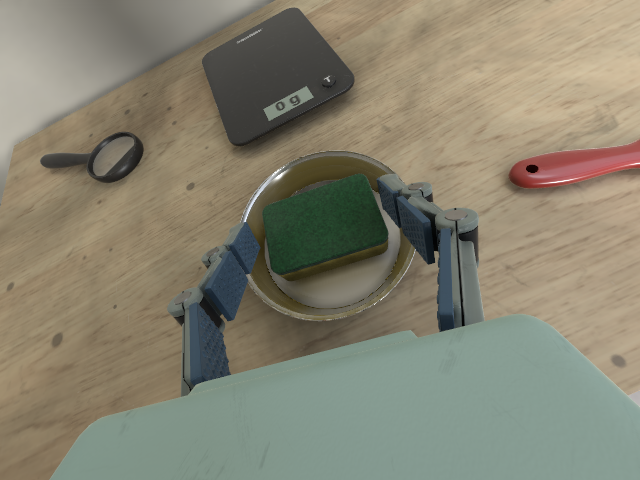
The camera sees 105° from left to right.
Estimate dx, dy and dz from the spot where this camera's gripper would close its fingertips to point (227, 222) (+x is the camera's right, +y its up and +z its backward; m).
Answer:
(-0.101, 0.009, -0.108)

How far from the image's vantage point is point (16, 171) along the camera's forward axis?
1.392 ft

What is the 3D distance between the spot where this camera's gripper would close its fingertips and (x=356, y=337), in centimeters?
10.3

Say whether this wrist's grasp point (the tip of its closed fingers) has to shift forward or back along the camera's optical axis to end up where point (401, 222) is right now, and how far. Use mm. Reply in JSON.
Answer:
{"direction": "back", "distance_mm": 27}

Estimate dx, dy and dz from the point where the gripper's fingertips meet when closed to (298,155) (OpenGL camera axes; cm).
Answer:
(-2.2, 8.8, -12.0)

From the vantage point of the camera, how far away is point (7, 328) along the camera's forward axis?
0.973ft

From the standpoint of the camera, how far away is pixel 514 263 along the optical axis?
0.645 ft

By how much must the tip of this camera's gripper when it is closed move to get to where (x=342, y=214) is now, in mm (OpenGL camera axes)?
(21, 9, -26)

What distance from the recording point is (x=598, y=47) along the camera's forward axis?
0.250m

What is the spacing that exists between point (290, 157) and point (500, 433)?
0.963 ft

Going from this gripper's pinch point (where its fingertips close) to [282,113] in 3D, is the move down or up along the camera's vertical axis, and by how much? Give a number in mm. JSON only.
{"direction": "up", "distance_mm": 140}

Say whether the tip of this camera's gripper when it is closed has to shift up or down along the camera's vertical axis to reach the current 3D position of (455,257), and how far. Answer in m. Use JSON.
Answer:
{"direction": "down", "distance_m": 0.017}

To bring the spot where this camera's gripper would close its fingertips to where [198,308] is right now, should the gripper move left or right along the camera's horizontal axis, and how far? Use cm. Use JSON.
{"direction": "left", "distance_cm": 5.0}

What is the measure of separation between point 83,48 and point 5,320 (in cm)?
41.5

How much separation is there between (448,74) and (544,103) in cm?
10.0

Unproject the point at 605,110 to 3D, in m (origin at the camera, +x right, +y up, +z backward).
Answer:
(0.259, 0.117, -0.225)

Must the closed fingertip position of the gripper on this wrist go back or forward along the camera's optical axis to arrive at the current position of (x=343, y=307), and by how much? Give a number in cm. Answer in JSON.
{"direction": "forward", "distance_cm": 3.2}

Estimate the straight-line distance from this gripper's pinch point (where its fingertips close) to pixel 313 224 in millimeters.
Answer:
29

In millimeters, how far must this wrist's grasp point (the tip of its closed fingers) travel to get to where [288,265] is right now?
43

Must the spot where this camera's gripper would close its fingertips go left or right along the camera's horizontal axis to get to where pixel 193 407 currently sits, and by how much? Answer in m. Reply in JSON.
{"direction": "left", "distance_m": 0.021}
